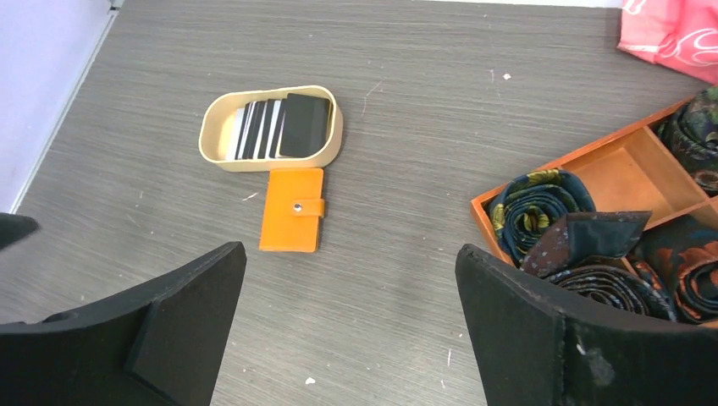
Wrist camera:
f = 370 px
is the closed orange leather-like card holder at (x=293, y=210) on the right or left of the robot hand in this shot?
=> Left.
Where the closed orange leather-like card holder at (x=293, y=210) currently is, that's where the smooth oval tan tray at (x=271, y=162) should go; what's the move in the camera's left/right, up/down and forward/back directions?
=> 0.028 meters to the right / 0.058 meters down / 0.007 meters back.
